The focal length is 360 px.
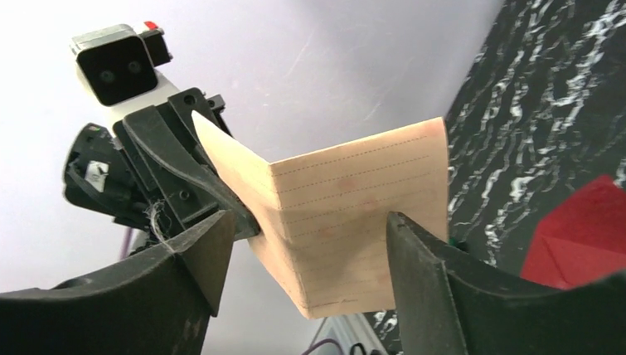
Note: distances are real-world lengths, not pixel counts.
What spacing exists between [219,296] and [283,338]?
2.671 ft

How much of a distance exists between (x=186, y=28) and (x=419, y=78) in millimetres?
470

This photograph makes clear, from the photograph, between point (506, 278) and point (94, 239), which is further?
point (94, 239)

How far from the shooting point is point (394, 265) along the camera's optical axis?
0.13 meters

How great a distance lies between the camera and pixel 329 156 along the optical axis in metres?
0.14

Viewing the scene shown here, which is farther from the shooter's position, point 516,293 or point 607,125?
point 607,125

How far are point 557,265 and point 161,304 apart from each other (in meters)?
0.49

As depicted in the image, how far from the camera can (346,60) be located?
0.72 m

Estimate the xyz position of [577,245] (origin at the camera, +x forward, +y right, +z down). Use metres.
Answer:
(0.415, 0.317, 0.082)

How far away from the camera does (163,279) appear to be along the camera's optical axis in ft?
0.28

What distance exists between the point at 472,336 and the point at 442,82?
0.79 meters

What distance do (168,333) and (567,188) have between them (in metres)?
0.52

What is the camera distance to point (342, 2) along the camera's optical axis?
0.68m

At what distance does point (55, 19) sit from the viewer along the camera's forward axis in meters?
0.59

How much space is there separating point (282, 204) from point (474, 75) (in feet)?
2.28

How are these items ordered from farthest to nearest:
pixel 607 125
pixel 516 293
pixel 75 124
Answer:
pixel 75 124
pixel 607 125
pixel 516 293

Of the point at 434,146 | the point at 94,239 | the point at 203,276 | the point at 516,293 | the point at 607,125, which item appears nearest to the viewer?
the point at 516,293

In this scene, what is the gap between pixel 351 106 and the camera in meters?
0.74

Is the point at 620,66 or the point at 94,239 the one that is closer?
the point at 620,66

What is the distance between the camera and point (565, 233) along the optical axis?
429 millimetres

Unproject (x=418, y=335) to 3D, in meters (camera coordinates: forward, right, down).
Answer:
(0.099, 0.030, 0.044)

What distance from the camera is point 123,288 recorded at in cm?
7.3

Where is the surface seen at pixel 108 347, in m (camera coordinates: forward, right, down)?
(0.063, -0.035, 0.029)
